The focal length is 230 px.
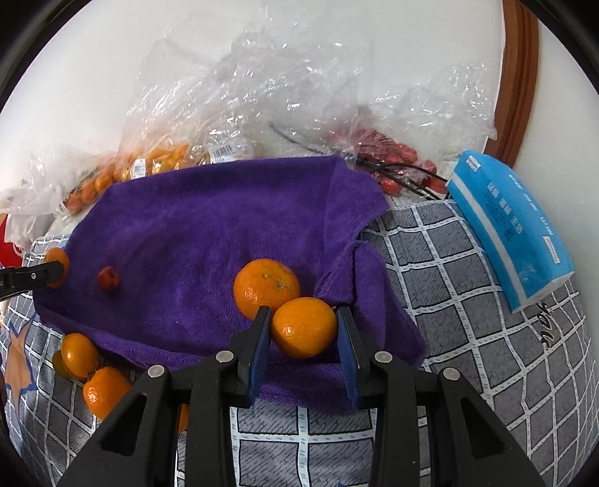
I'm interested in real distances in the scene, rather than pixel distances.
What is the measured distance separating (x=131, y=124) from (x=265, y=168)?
0.859 feet

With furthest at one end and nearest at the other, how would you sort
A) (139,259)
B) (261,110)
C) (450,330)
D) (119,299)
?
(261,110) > (139,259) > (119,299) > (450,330)

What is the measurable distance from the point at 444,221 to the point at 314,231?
0.127 meters

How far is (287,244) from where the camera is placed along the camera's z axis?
19.3cm

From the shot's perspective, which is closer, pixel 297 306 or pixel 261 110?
pixel 297 306

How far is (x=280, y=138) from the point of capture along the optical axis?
0.793 ft

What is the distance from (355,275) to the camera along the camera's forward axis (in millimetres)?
135

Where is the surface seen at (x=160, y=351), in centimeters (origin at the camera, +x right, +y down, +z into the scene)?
(-8.0, 5.4, 10.2)

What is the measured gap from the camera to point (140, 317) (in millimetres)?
148

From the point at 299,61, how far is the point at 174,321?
24.8cm

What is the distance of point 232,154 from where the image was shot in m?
0.256

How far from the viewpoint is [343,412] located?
110 millimetres

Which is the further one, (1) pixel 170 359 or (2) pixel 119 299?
(2) pixel 119 299

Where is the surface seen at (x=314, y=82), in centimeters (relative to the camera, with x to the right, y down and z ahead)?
(0.9, -16.2, 17.2)

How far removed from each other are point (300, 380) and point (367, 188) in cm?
16.3

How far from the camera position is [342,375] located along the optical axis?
0.316 ft

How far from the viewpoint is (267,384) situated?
10.2cm
